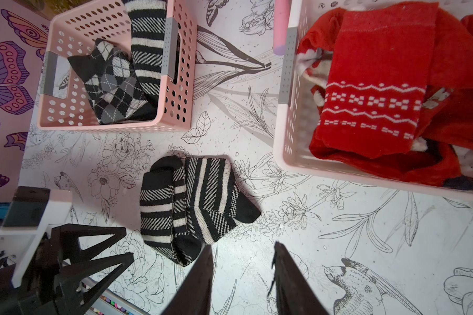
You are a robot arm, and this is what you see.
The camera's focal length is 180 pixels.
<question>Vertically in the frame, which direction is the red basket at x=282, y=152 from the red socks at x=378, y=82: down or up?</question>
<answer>down</answer>
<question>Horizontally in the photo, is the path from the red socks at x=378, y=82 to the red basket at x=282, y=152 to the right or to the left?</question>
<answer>left</answer>
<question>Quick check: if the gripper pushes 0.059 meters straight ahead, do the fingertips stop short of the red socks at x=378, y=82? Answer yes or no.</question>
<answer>yes</answer>
